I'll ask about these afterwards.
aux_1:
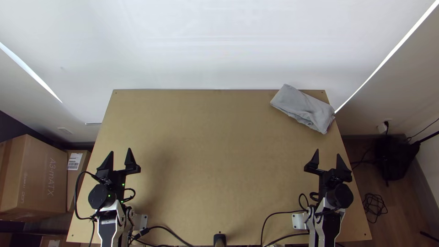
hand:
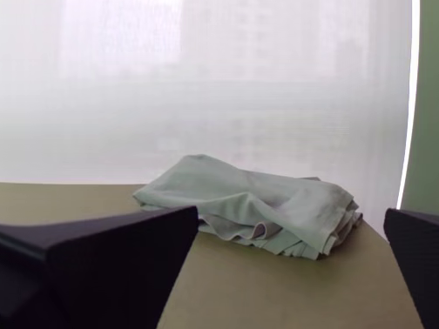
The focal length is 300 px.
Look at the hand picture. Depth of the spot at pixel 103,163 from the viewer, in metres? 0.584 metres
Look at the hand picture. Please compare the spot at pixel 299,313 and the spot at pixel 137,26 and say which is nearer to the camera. the spot at pixel 299,313
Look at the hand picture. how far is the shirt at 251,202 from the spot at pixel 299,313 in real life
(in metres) 0.148 metres
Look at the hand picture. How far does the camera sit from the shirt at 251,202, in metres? 0.356 metres
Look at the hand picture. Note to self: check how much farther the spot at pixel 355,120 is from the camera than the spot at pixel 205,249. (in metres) 0.241 metres
